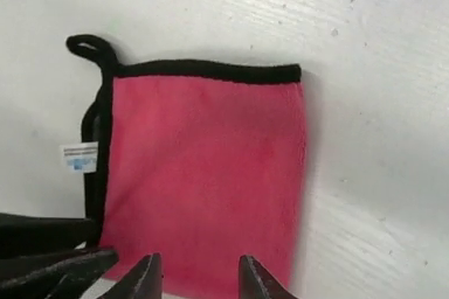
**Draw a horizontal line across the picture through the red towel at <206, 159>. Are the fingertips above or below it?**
Below.

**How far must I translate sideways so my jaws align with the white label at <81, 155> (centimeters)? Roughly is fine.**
Left 8 cm.

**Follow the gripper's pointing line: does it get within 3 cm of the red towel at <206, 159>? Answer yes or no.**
No.

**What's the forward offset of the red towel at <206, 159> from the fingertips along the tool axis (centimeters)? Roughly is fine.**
12 cm.

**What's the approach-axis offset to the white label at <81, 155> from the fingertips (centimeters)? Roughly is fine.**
15 cm.

